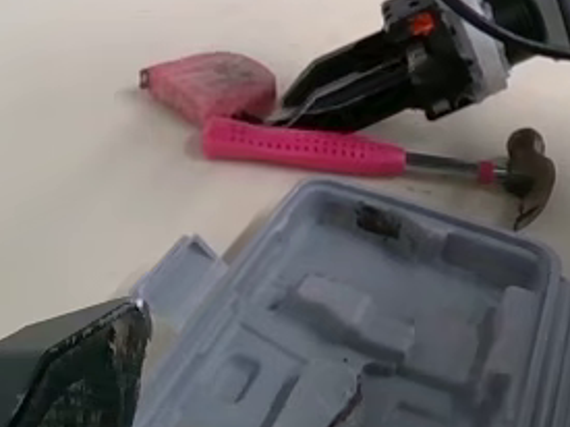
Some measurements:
For the surface at column 486, row 361 versus the surface at column 139, row 260, closer to the camera is the surface at column 486, row 361.
The range from the camera to the surface at column 270, row 200 is 37.2 cm.
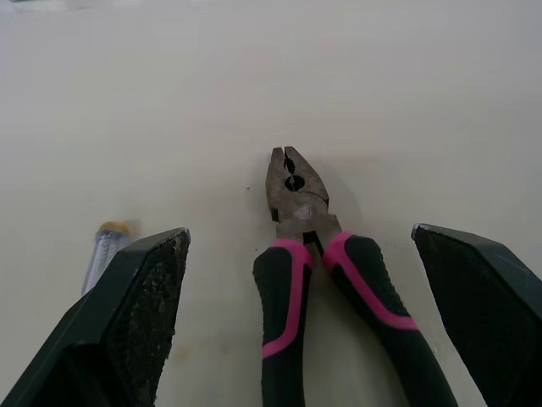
For the surface at column 385, row 340 versus the surface at column 478, row 341, closer to the camera is the surface at column 478, row 341.
The range from the camera to the surface at column 243, row 180 is 17.9 cm.
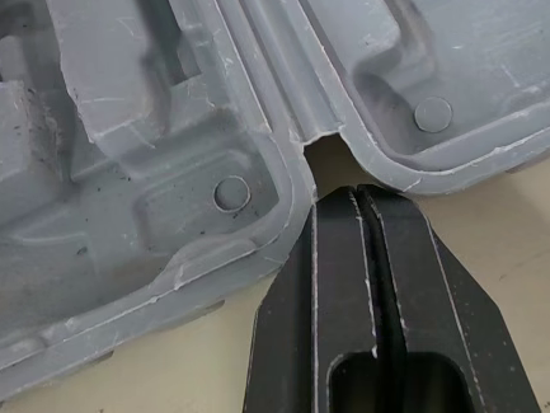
For the surface at column 103, row 284 versus the surface at column 494, row 323, closer to the camera is the surface at column 494, row 323.
The range from the camera to the surface at column 506, row 113 is 10.2 cm.
